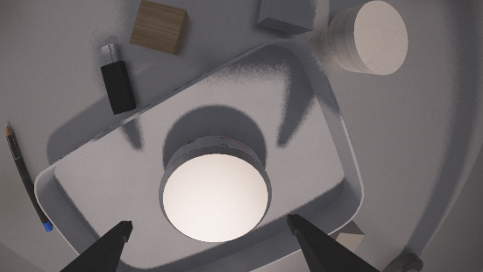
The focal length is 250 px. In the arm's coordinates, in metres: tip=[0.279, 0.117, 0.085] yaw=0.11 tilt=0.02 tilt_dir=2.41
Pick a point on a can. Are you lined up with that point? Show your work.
Can: pixel (215, 189)
Where the gripper would land: (209, 210)
Gap right in the picture ≈ 0.004 m
Gap up in the picture ≈ 0.018 m
Picture right, in the arm's axes = (cos(yaw), sin(yaw)) = (cos(0.11), sin(0.11)) = (0.994, 0.110)
Picture up, in the arm's axes = (-sin(yaw), cos(yaw)) = (-0.110, 0.994)
Move = gap right * picture right + gap up * picture up = 0.004 * (0.994, 0.110) + 0.018 * (-0.110, 0.994) = (0.002, 0.018) m
New position = tip + move = (0.279, 0.117) + (0.002, 0.018) = (0.281, 0.135) m
Length of the move = sqrt(0.002^2 + 0.018^2) = 0.018 m
Lined up (within 0.02 m)? 0.018 < 0.02, so yes
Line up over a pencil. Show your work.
Pencil: pixel (26, 178)
Where the gripper would land: (209, 210)
Gap right in the picture ≈ -0.190 m
Gap up in the picture ≈ 0.004 m
Picture right, in the arm's axes = (cos(yaw), sin(yaw)) = (cos(0.11), sin(0.11)) = (0.994, 0.110)
Picture up, in the arm's axes = (-sin(yaw), cos(yaw)) = (-0.110, 0.994)
Move = gap right * picture right + gap up * picture up = -0.190 * (0.994, 0.110) + 0.004 * (-0.110, 0.994) = (-0.189, -0.017) m
New position = tip + move = (0.279, 0.117) + (-0.189, -0.017) = (0.090, 0.100) m
Length of the move = sqrt((-0.189)^2 + (-0.017)^2) = 0.190 m
Already lined up (within 0.02 m)? 0.190 >= 0.02, so no
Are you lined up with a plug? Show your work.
Plug: pixel (117, 81)
Where the gripper would land: (209, 210)
Gap right in the picture ≈ -0.068 m
Gap up in the picture ≈ 0.095 m
Picture right, in the arm's axes = (cos(yaw), sin(yaw)) = (cos(0.11), sin(0.11)) = (0.994, 0.110)
Picture up, in the arm's axes = (-sin(yaw), cos(yaw)) = (-0.110, 0.994)
Move = gap right * picture right + gap up * picture up = -0.068 * (0.994, 0.110) + 0.095 * (-0.110, 0.994) = (-0.078, 0.087) m
New position = tip + move = (0.279, 0.117) + (-0.078, 0.087) = (0.201, 0.204) m
Length of the move = sqrt((-0.078)^2 + 0.087^2) = 0.117 m
Lined up (within 0.02 m)? 0.117 >= 0.02, so no
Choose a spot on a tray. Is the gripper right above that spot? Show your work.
Tray: pixel (233, 104)
Where the gripper would land: (209, 210)
Gap right in the picture ≈ 0.021 m
Gap up in the picture ≈ 0.072 m
Picture right, in the arm's axes = (cos(yaw), sin(yaw)) = (cos(0.11), sin(0.11)) = (0.994, 0.110)
Picture up, in the arm's axes = (-sin(yaw), cos(yaw)) = (-0.110, 0.994)
Move = gap right * picture right + gap up * picture up = 0.021 * (0.994, 0.110) + 0.072 * (-0.110, 0.994) = (0.013, 0.074) m
New position = tip + move = (0.279, 0.117) + (0.013, 0.074) = (0.292, 0.191) m
Length of the move = sqrt(0.013^2 + 0.074^2) = 0.075 m
Lined up (within 0.02 m)? 0.075 >= 0.02, so no
